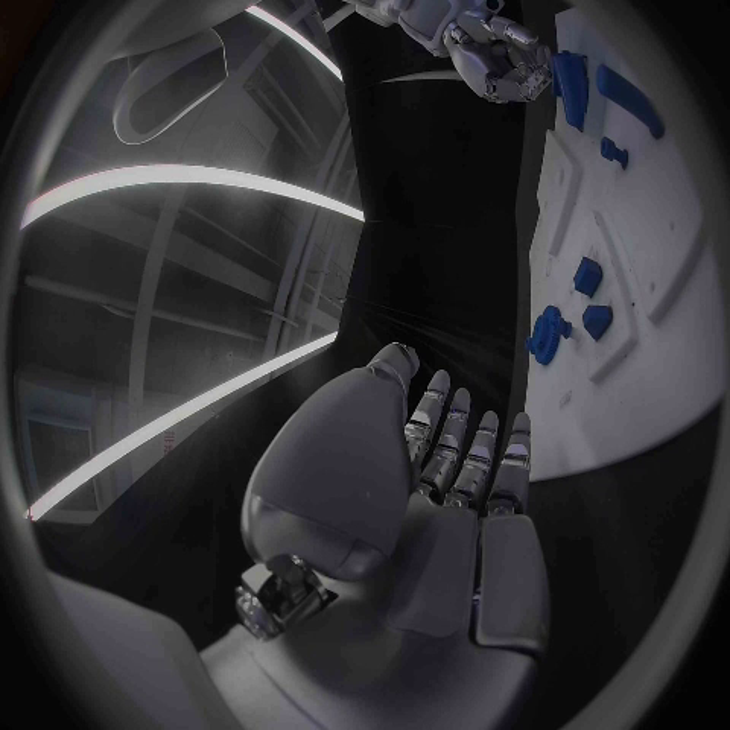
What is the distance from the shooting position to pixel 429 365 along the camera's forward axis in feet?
3.601

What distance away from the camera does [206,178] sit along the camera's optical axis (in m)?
0.837

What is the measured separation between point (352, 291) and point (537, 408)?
144.9 cm

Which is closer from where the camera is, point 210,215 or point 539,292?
point 539,292

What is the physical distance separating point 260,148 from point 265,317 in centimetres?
152.2

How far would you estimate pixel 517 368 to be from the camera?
0.953 feet

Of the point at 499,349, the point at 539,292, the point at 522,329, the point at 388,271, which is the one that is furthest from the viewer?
the point at 388,271

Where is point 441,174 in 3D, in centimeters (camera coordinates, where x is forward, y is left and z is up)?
(92.0, -40.2, 84.4)

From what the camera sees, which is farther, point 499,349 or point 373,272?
point 373,272

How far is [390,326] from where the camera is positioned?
1300 mm

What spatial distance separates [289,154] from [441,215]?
1984 millimetres

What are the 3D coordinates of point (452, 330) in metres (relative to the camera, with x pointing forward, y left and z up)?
(1.085, -0.460, 0.155)

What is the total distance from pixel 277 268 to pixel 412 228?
1.685 meters

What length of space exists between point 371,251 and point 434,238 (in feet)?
1.615

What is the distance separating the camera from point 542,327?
0.539ft

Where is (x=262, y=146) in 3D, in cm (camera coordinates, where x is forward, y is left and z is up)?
(157.0, 112.4, 186.4)

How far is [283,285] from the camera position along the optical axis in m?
2.092

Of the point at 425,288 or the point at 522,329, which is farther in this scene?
the point at 425,288

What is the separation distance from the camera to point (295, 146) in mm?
1877

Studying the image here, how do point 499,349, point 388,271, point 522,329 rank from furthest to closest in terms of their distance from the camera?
1. point 388,271
2. point 499,349
3. point 522,329

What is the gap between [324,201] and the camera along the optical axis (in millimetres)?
1668

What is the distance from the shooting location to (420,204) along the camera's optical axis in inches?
45.54

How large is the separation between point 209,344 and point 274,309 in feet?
2.523
